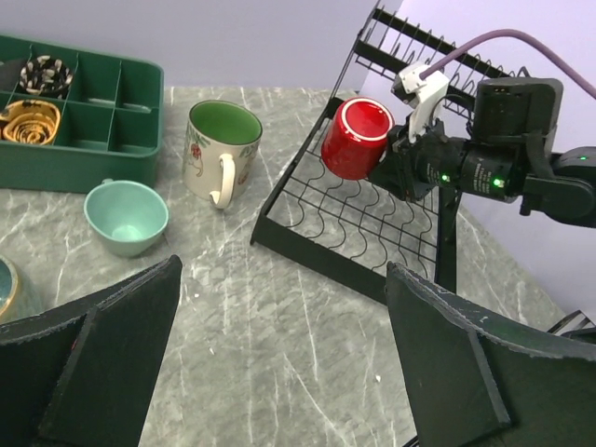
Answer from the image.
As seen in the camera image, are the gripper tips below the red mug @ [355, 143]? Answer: Yes
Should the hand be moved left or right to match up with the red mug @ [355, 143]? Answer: Right
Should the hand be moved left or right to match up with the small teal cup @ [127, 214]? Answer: Left
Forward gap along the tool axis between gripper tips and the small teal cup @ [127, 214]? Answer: 8.6 in
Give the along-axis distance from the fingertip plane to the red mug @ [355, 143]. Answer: 11.8 in
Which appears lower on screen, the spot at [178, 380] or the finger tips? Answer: The spot at [178, 380]
